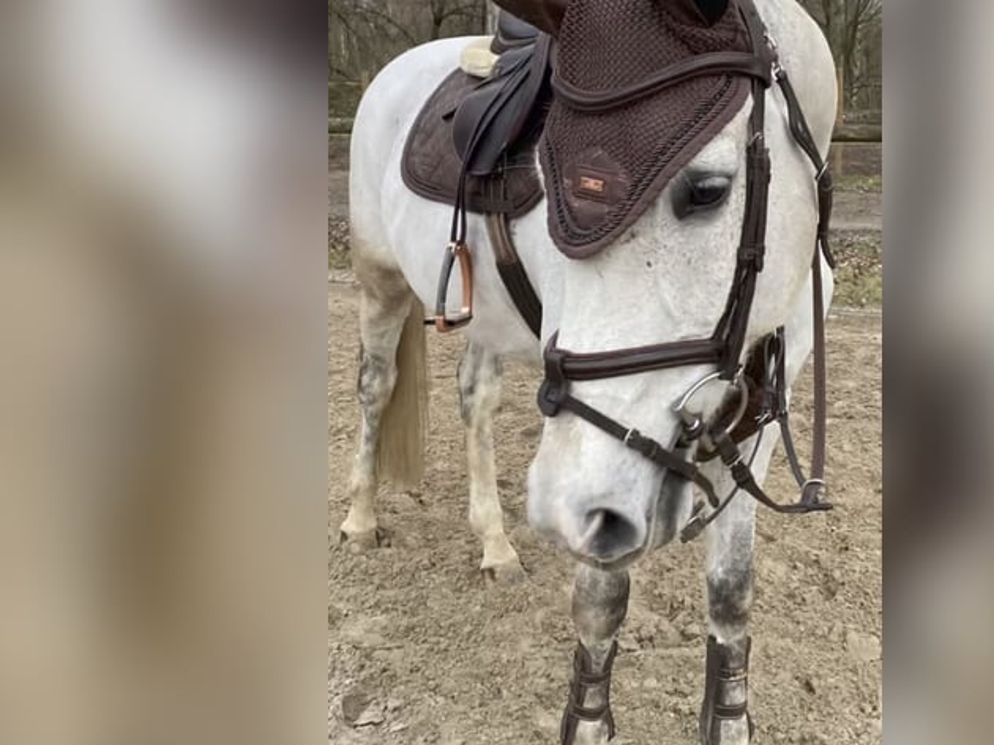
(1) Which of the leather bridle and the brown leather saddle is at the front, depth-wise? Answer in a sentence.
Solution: Between the brown leather saddle and the leather bridle, the nearer to the camera turns out to be the leather bridle.
